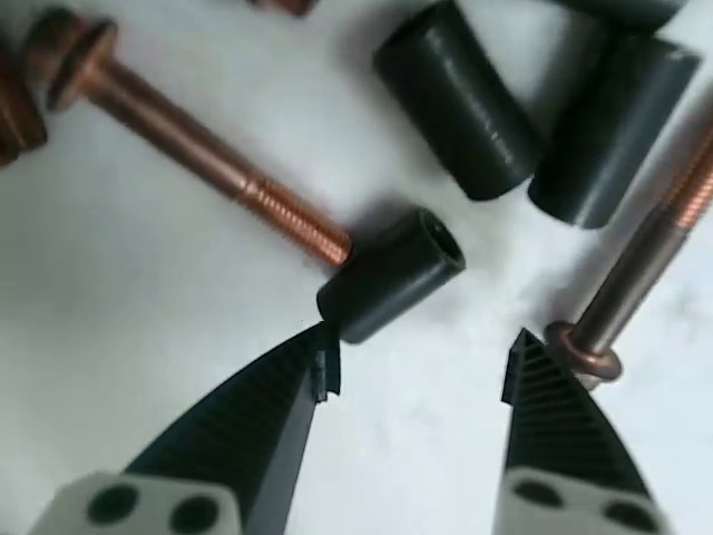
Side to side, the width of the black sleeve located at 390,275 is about 1.7 cm.
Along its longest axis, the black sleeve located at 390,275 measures 3.7 cm.
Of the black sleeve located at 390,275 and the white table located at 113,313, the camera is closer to the black sleeve.
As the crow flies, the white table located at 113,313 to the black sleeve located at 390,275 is 8.0 cm.
